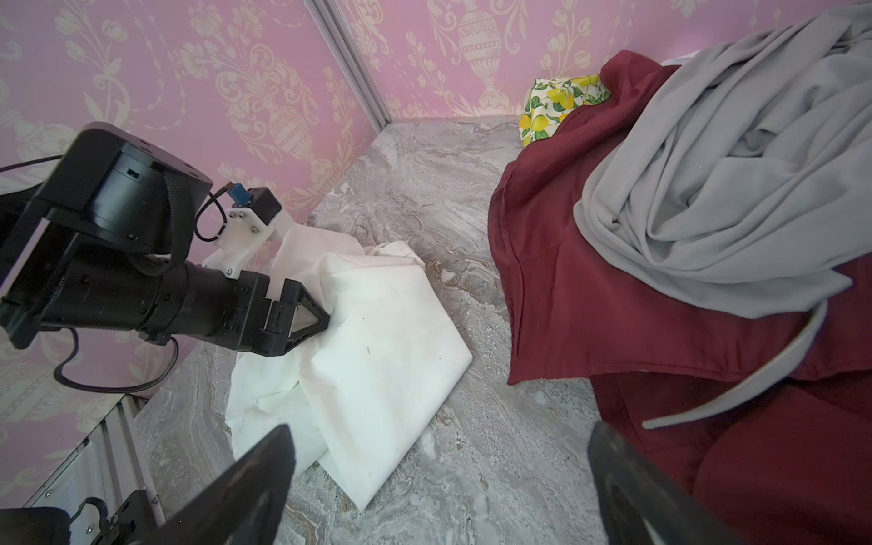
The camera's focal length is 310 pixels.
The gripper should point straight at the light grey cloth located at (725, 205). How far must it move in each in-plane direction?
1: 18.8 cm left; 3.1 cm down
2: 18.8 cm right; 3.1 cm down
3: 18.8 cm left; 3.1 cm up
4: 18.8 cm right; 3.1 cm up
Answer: 4
